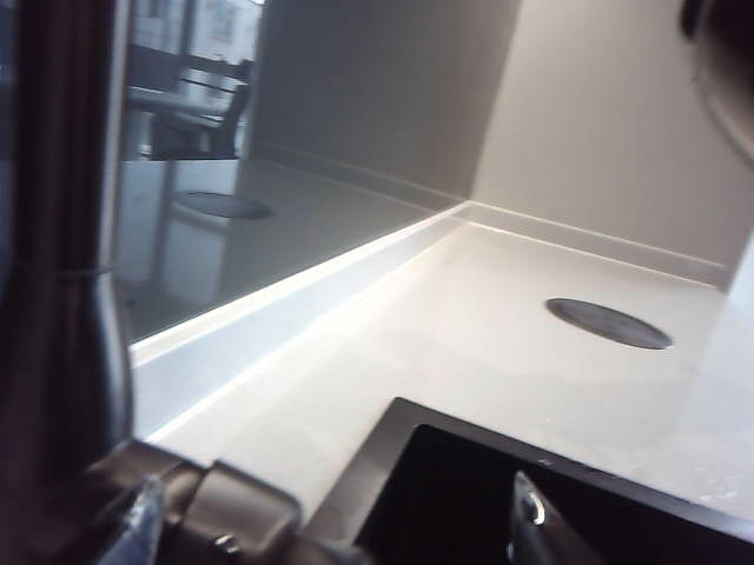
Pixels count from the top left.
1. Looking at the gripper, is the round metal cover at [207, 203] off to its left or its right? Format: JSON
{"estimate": "left"}
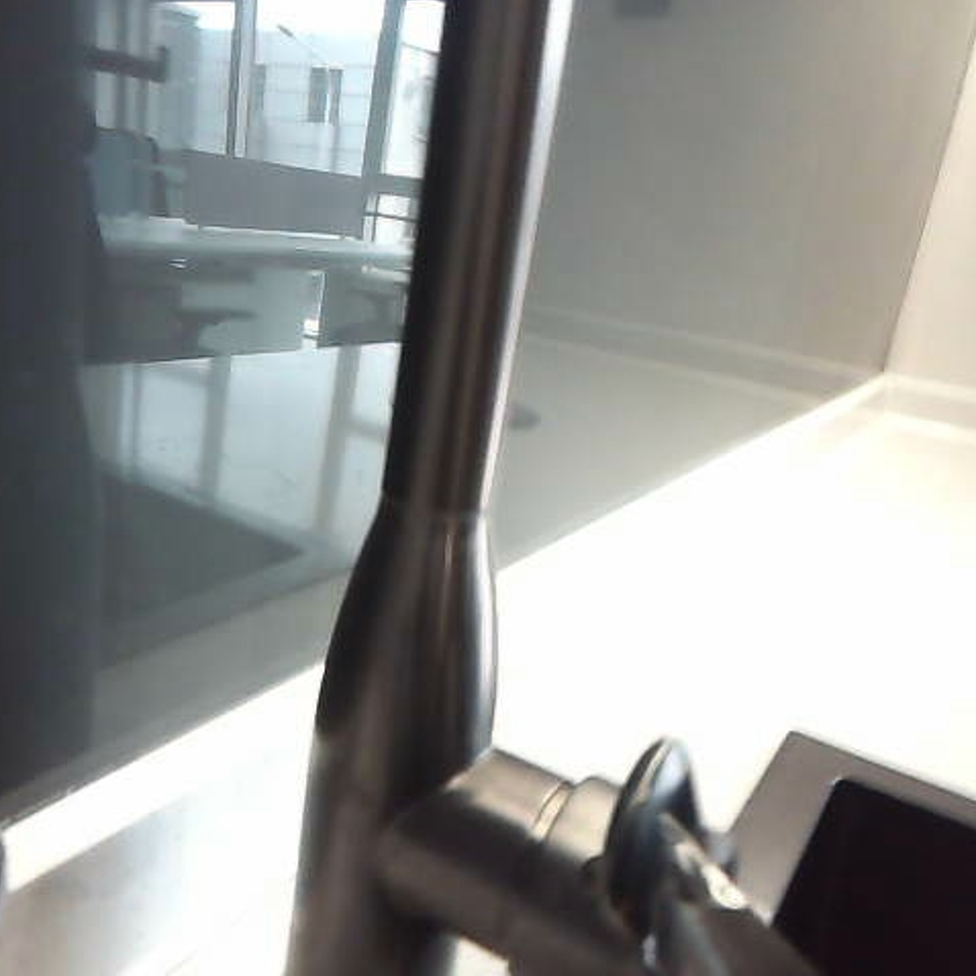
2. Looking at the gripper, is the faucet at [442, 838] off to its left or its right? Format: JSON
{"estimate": "right"}
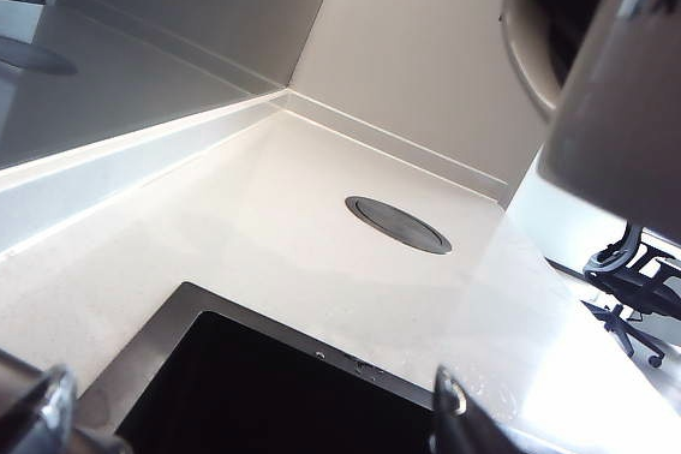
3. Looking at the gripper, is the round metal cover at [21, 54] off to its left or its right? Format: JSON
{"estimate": "left"}
